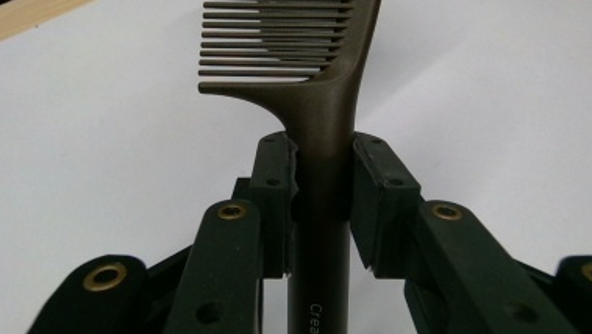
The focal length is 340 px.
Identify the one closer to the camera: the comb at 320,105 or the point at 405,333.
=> The comb at 320,105 is in front.
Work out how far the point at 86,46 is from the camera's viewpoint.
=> Depth: 257 millimeters.
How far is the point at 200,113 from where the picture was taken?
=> Close to 219 millimeters.
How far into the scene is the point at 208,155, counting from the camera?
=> 202 millimeters, roughly.
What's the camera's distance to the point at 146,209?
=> Around 185 millimeters.
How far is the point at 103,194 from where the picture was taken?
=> Close to 191 millimeters.
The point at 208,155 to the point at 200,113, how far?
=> Close to 34 millimeters.
